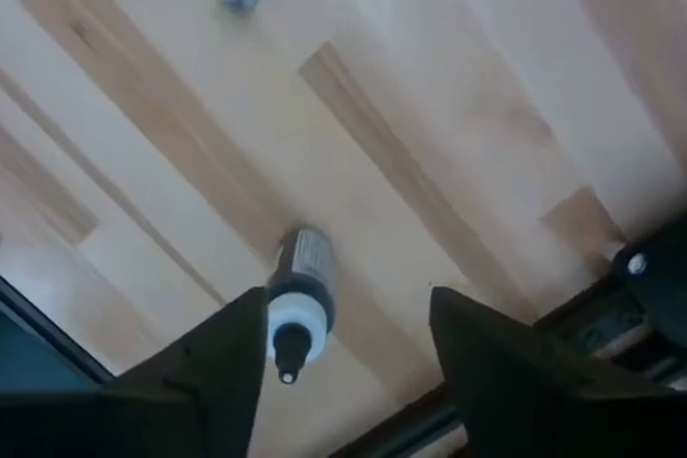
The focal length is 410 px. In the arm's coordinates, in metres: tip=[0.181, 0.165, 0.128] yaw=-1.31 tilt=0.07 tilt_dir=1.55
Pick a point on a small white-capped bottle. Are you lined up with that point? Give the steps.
Small white-capped bottle: pixel (302, 300)
Spot straight below the gripper: (346, 182)
Gap right in the image: about -0.019 m
Gap up in the image: about -0.031 m
Image right, in the arm's axes = (cos(yaw), sin(yaw)) = (cos(-1.31), sin(-1.31)) = (0.258, -0.966)
Image up, in the arm's axes = (-sin(yaw), cos(yaw)) = (0.966, 0.258)
Move = gap right * image right + gap up * image up = -0.019 * (0.258, -0.966) + (-0.031) * (0.966, 0.258) = (-0.035, 0.010) m
New position = tip + move = (0.181, 0.165) + (-0.035, 0.010) = (0.146, 0.175) m
Length of the move = sqrt((-0.035)^2 + 0.010^2) = 0.036 m
Lined up (within 0.02 m)? 0.036 >= 0.02, so no
